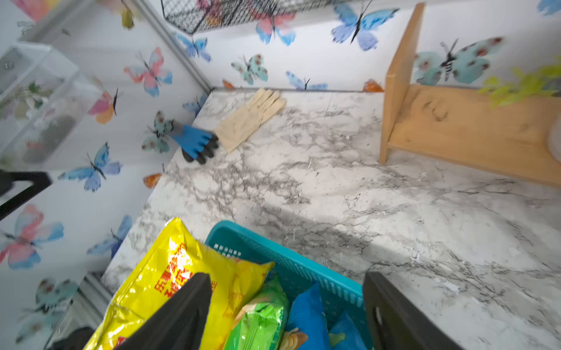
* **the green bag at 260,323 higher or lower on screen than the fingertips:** lower
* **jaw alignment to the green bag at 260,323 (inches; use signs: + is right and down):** [-1.0, 5.7]
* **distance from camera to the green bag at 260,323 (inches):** 8.5
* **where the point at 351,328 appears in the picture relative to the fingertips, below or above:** below
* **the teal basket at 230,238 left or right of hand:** left
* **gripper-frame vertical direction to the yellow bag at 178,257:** down
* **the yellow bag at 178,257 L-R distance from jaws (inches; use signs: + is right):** -4.3
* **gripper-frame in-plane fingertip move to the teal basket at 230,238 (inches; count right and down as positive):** [-4.2, 8.0]
